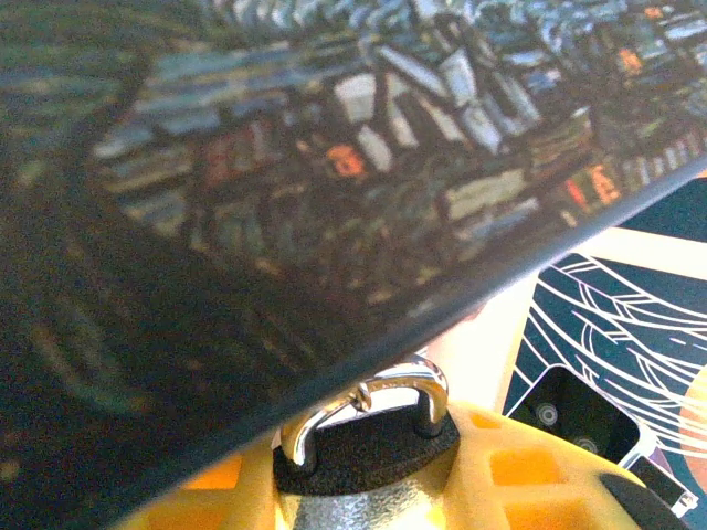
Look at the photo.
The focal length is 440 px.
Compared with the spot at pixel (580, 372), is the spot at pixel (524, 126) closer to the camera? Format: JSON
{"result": true}
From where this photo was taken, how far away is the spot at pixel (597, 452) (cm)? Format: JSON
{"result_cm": 16.5}
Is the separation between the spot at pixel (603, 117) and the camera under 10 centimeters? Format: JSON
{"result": true}
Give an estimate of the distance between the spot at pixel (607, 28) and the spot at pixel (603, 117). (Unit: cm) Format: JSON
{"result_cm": 1.9}
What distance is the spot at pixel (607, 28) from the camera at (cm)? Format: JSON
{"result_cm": 7.7}
